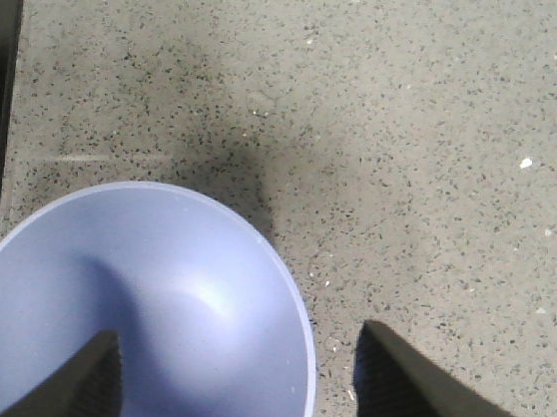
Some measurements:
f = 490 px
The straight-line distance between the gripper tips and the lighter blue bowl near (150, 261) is 0.15 meters.
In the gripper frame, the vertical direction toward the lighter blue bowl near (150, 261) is down.
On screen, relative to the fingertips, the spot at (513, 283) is higher.
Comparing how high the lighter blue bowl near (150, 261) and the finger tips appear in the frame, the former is higher.
